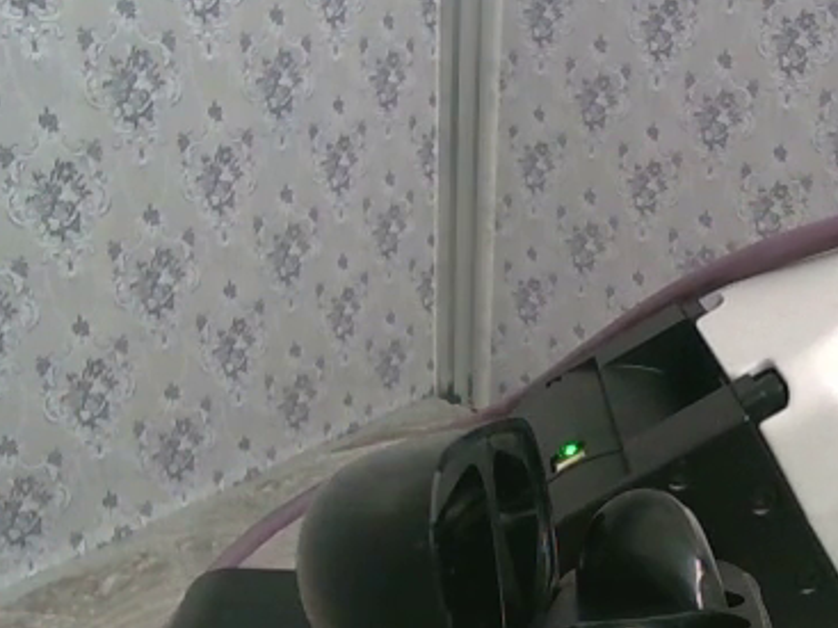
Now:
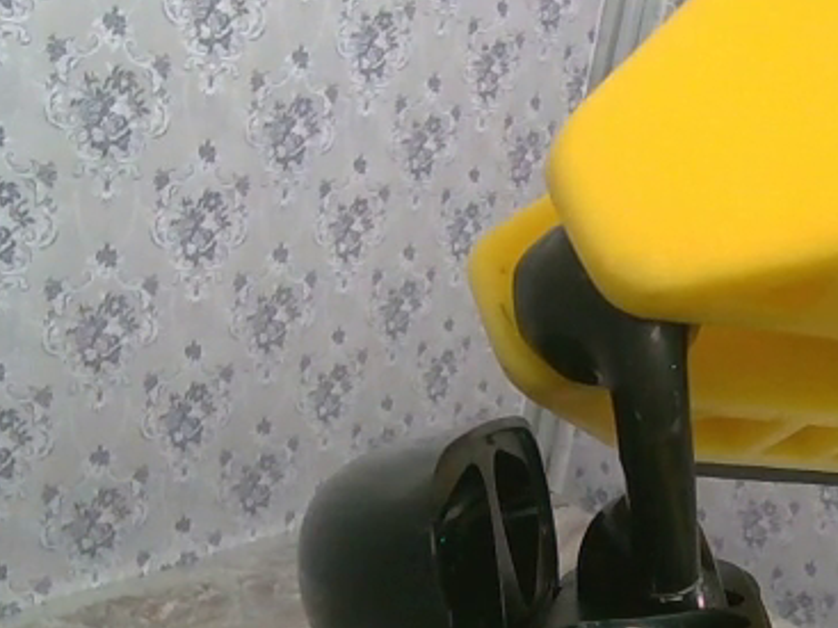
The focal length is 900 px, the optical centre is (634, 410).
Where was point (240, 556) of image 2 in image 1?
[174, 521]
